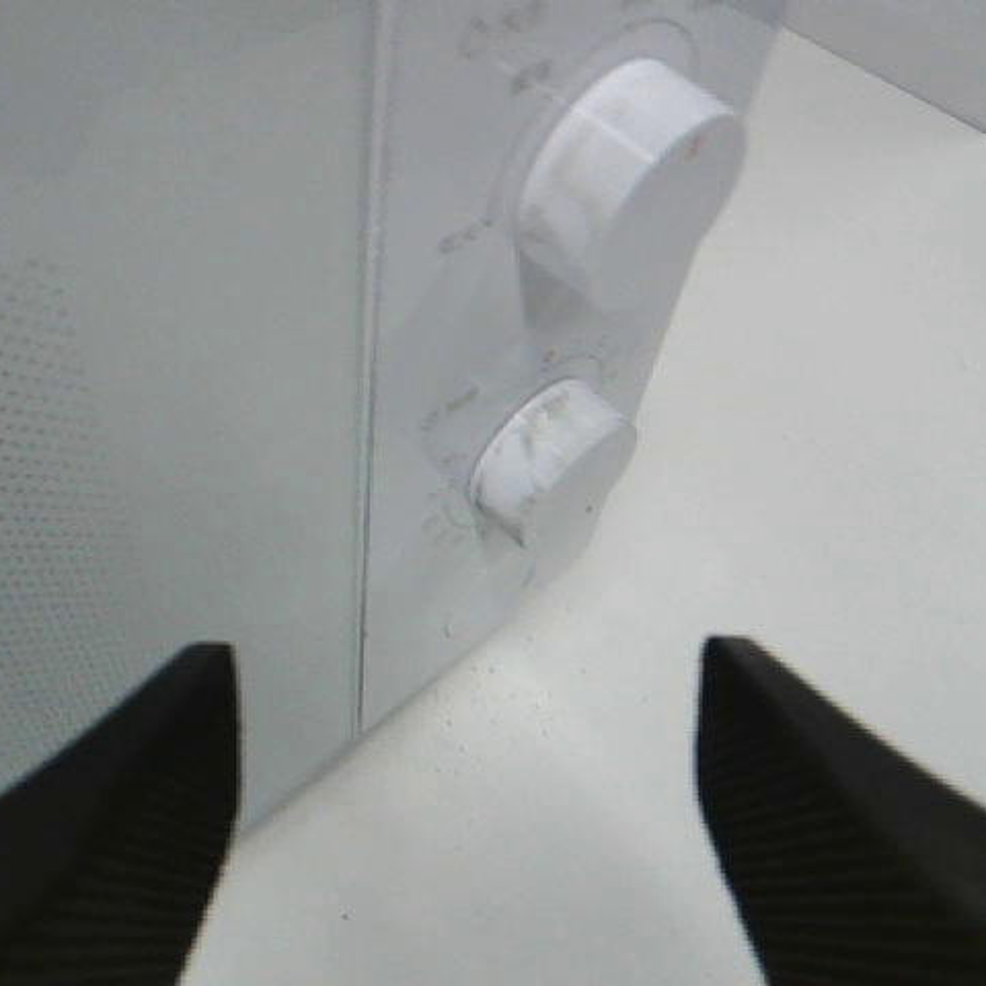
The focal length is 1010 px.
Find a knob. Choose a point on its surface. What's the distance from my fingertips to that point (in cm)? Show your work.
Where the fingertips would meet: at (465, 714), depth ~ 12.1 cm
Knob: at (631, 175), depth ~ 16.7 cm
Forward = object depth - fingertip depth = 16.7 - 12.1 = 4.6 cm
Right of the fingertips ~ 2.7 cm
Down from the fingertips ~ -7.7 cm
Total distance = sqrt(forward**2 + right**2 + down**2) = sqrt(4.6**2 + 2.7**2 + (-7.7)**2) = 9.4 cm
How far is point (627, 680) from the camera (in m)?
0.32
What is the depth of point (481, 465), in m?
0.23
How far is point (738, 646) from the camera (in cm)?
11.5
